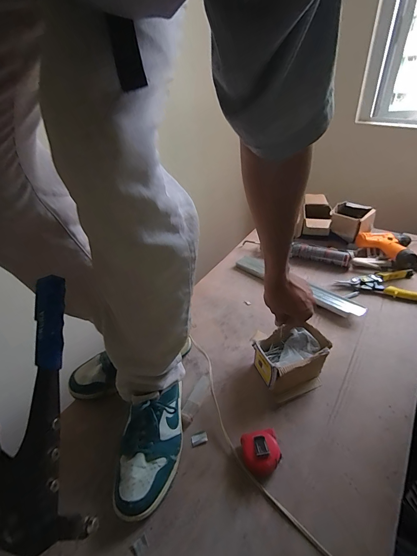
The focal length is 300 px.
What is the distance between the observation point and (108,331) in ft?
1.573

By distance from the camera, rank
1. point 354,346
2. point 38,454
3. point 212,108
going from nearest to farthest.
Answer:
point 38,454 < point 354,346 < point 212,108

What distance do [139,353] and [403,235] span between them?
1.021 metres

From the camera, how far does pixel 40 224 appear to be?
40.7cm

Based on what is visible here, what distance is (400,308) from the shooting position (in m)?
0.817

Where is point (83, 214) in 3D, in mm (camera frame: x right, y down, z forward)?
(-138, -71, 336)

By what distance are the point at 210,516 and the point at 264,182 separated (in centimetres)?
51.3

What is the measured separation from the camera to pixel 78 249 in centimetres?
45.2

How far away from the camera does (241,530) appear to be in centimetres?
46.4

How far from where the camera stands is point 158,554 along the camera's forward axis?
449 millimetres

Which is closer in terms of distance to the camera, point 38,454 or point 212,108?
point 38,454

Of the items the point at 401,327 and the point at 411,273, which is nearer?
the point at 401,327

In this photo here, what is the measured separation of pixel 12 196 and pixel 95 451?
463 millimetres

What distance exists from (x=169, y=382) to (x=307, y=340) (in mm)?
319

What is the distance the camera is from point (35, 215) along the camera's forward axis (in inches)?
15.76

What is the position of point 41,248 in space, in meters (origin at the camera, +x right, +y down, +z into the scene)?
(-0.227, -0.040, 0.414)

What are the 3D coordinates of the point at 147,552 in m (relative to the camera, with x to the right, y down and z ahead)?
(-0.090, 0.405, 0.449)

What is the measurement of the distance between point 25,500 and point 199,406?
377 millimetres

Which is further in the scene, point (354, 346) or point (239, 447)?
point (354, 346)

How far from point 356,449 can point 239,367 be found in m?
0.267

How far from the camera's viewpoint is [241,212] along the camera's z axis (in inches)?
53.53

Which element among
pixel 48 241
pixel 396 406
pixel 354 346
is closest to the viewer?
pixel 48 241

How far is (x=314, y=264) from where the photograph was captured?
97.8 cm
